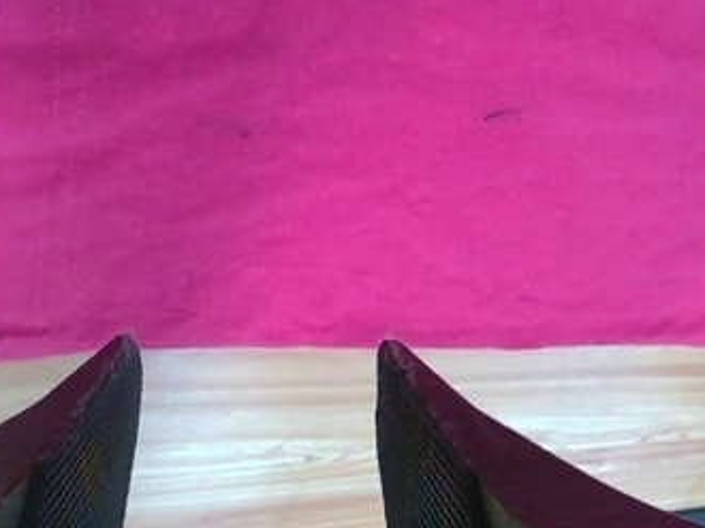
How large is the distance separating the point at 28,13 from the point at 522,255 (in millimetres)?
187

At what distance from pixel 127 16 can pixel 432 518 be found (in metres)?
0.147

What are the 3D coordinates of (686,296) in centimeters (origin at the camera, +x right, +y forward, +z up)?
(13.4, 35.3, -1.3)

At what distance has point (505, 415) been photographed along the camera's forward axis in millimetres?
378

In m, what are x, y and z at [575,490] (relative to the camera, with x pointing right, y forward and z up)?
(0.022, 0.086, -0.022)

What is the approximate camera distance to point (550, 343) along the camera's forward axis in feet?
1.135

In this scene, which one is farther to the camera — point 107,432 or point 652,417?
point 652,417

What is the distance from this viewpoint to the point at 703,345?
38.1cm

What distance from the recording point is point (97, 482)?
106 millimetres

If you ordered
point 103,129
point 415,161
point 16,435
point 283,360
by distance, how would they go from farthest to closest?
point 283,360 → point 415,161 → point 103,129 → point 16,435

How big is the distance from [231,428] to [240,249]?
0.094 m

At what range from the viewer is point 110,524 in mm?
117

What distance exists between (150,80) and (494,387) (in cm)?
21.1

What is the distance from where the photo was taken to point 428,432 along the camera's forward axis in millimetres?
103

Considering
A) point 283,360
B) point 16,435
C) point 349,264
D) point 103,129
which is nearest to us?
point 16,435

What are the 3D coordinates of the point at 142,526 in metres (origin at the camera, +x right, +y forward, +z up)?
(-0.090, 0.351, -0.112)

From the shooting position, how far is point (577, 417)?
0.398 m

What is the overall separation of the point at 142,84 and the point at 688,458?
14.70 inches

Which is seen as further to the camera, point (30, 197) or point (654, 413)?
point (654, 413)

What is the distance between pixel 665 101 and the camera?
0.900ft

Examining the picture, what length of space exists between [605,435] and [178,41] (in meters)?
0.301

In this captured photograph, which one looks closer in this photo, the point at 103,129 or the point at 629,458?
the point at 103,129

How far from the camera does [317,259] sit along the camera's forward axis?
0.898 ft
